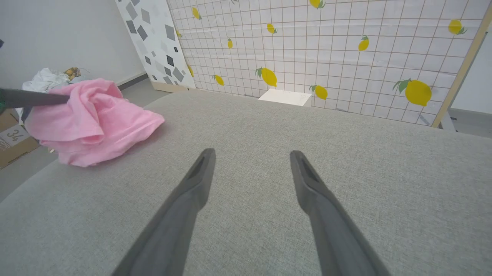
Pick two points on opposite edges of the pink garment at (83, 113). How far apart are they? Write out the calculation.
Actual size: about 12.9 cm
Opposite edges: (57, 89), (124, 151)
Size in the image = sqrt((124 - 57)^2 + (151 - 89)^2) = 91 px
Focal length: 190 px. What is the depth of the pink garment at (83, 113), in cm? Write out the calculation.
Distance from the camera = focal length * actual size / size in the image = 190 * 12.9 / 91 = 26.9 cm
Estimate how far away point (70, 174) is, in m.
0.311
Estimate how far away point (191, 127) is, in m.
0.348
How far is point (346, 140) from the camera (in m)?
0.255
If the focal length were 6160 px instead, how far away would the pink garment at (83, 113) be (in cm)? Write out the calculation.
Distance from the camera = focal length * actual size / size in the image = 6160 * 12.9 / 91 = 873.2 cm
